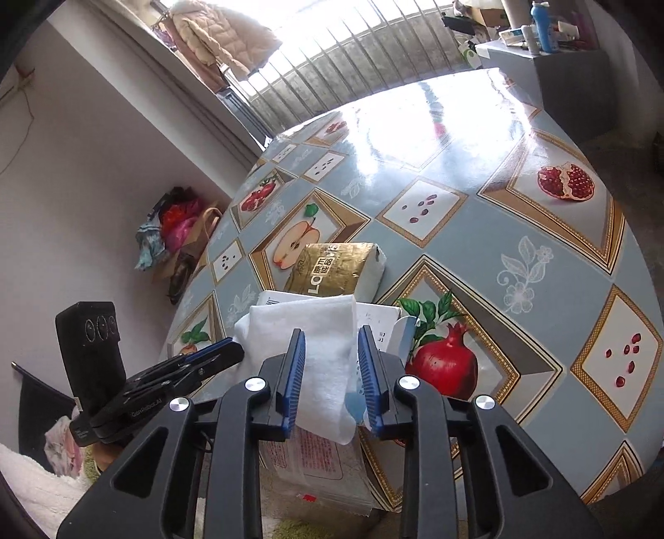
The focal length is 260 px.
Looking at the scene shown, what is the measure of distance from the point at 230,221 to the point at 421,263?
373mm

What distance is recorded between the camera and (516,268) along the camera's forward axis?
0.458 feet

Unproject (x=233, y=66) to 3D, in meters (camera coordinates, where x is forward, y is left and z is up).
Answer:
(1.273, 0.680, 1.479)

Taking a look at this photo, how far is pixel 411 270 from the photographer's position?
189mm

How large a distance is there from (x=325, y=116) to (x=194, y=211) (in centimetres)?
99.4

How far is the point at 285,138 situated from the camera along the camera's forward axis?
57.2 centimetres

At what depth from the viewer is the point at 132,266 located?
50.45 inches

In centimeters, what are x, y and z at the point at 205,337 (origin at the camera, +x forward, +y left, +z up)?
(29.4, 15.8, -8.0)

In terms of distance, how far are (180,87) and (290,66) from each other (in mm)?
1234

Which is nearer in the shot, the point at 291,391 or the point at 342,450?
the point at 291,391

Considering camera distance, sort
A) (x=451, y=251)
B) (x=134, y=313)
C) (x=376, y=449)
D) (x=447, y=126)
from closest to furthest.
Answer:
(x=376, y=449)
(x=451, y=251)
(x=447, y=126)
(x=134, y=313)

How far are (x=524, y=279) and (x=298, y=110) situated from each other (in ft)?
8.416

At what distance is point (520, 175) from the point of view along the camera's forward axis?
0.556ft

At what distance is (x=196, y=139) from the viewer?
109.7 cm

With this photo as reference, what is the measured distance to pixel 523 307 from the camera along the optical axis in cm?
12.5

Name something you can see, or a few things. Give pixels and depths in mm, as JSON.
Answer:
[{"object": "table", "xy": [477, 257], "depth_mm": 162}, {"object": "white box", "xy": [385, 319], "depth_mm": 138}]

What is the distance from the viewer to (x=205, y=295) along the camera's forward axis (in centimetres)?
34.6

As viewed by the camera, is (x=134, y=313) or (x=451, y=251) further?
(x=134, y=313)
